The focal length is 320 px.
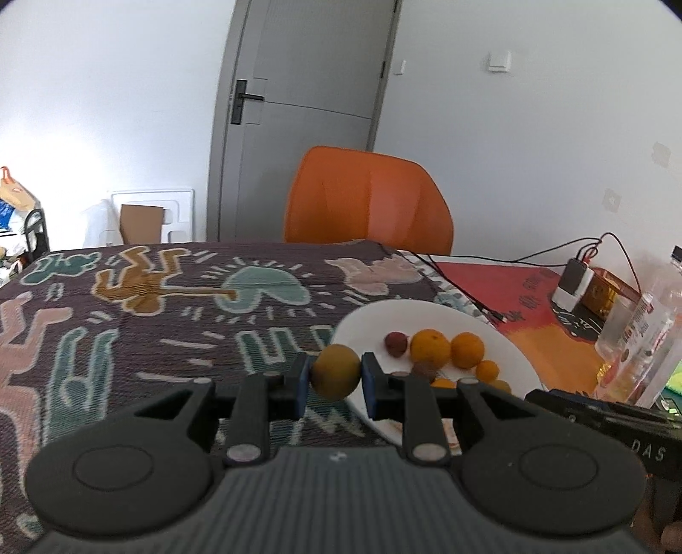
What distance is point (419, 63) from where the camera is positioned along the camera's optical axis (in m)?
1.23

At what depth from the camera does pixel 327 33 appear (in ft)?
4.19

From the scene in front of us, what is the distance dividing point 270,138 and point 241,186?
0.979ft

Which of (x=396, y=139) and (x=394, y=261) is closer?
(x=394, y=261)

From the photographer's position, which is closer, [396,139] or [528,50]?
[528,50]

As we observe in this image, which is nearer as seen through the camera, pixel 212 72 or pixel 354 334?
pixel 354 334

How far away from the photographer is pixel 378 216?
33.09 inches

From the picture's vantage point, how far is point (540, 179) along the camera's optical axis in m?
0.79

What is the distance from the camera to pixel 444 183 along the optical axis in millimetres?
1211

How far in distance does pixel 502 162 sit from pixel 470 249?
348mm

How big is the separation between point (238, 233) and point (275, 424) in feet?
5.21

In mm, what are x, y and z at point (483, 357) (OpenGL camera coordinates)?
(151, -75, -297)

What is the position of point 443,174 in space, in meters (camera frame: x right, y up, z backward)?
(0.438, 0.458, -1.208)

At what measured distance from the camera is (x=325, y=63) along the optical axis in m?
1.37

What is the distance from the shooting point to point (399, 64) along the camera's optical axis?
54.48 inches

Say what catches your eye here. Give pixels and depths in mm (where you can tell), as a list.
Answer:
- patterned cloth (128, 324): 271 mm
- clear bottle (639, 337)
- white plate (384, 317): 323 mm
- charger block (573, 284): 515 mm
- round yellow-brown fruit (336, 367): 128 mm
- orange chair (369, 202): 828 mm

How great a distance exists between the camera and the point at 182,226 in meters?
1.50

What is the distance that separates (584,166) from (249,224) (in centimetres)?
156.1
